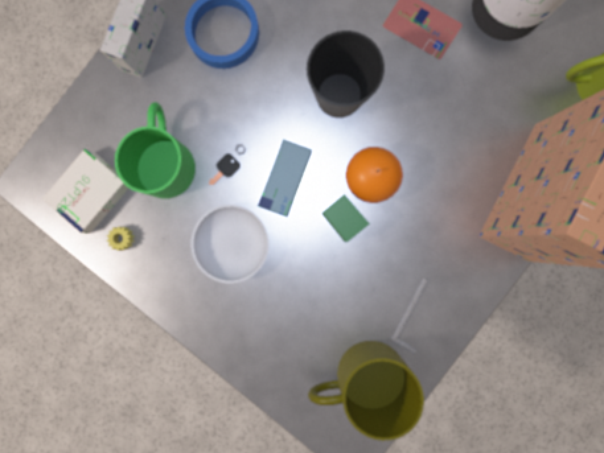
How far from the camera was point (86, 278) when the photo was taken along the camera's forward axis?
4.234 ft

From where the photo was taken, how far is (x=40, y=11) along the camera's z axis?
1.312 m

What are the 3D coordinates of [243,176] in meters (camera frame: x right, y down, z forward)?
(-0.075, -0.064, 0.634)

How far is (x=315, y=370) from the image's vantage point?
62.6 centimetres

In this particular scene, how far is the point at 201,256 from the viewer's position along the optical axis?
0.617 metres

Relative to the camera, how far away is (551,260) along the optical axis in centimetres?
55.4

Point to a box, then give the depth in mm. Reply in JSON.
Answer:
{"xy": [284, 177], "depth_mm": 606}

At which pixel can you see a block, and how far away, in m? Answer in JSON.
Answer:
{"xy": [345, 218], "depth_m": 0.583}

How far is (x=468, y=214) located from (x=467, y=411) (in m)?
0.821

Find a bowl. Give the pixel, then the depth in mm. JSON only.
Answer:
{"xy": [230, 243], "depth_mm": 628}

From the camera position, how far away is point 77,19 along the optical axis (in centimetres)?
131.1

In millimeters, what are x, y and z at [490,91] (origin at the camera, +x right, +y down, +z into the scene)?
(236, -169, 634)

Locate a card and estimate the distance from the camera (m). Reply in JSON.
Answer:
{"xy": [422, 25], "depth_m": 0.637}

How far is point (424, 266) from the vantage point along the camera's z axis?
62.9cm

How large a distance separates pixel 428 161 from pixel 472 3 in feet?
0.684

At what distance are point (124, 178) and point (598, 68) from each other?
1.836 feet

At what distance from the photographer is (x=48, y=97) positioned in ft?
4.283
